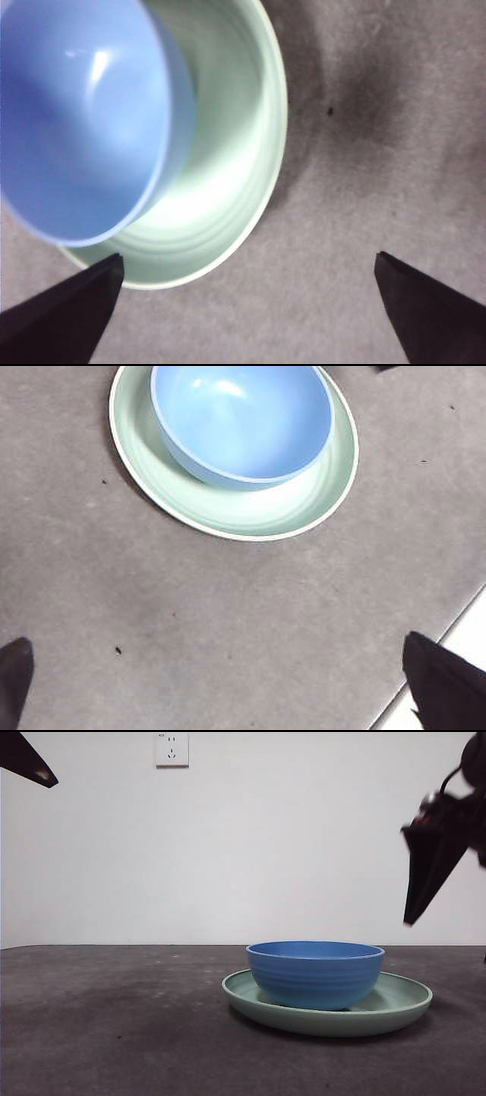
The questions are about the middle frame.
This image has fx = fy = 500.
Homework: given the wrist camera view, must the robot's hand move up or down to point directly at the blue bowl at (240, 400)?

Up

if the hand moves 30 in straight ahead, does it still fall short of the blue bowl at (240, 400)
Return a boolean.

False

How much lateral travel brings the tool tip in line with the blue bowl at (240, 400)? Measure in inches.

Right 0.6 in

